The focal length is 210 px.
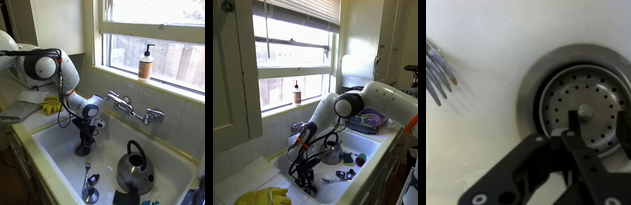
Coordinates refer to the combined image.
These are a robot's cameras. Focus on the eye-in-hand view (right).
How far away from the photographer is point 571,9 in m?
0.167

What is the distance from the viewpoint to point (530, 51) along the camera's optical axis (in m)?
0.172

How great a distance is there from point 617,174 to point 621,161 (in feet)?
0.275

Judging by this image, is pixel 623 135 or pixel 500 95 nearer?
pixel 623 135

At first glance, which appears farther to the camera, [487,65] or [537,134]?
[487,65]

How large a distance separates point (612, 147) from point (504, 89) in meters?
0.102

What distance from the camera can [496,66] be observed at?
6.93 inches

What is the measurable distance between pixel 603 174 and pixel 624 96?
0.342 ft

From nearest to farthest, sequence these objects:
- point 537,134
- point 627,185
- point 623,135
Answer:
1. point 627,185
2. point 537,134
3. point 623,135

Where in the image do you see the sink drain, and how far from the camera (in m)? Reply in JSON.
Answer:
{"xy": [528, 85], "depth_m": 0.174}

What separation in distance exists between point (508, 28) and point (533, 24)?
2.0 centimetres

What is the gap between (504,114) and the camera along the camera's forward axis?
0.576 ft

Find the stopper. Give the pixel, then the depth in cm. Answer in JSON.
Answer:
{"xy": [572, 100], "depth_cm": 17.5}

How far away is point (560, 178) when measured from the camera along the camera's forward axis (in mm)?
171

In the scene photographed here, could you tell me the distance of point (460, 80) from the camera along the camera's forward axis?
0.590ft

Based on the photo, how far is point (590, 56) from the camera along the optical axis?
16.6cm

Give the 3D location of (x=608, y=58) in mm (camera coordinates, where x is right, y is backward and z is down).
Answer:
(66, -164, -36)

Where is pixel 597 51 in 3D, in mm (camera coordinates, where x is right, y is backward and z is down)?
(57, -165, -41)

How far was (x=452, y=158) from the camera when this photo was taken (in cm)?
18.0
